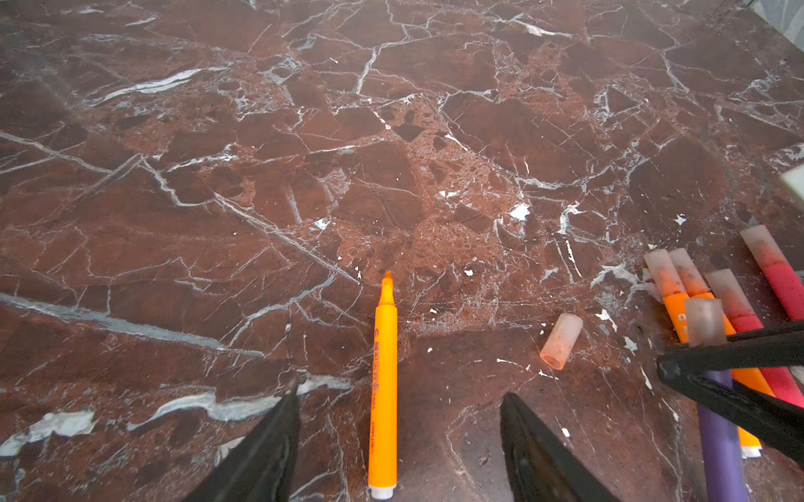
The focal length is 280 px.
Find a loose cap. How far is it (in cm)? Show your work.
Position in the image: (562, 341)
Endpoints: (549, 365), (575, 315)
Apparent size = √((575 − 549)² + (365 − 315)²) = 56 px
True size ≈ 3.9 cm
Distance = focal length × true size / apparent size = 280 × 3.9 / 56 = 19.5 cm
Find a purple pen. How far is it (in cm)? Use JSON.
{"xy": [721, 429], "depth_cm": 15.8}
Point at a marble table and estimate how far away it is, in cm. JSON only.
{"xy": [392, 130], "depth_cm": 28.2}
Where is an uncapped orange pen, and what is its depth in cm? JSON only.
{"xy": [384, 348], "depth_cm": 18.0}
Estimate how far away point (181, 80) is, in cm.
28.6
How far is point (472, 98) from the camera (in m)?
0.314
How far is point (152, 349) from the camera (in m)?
0.180
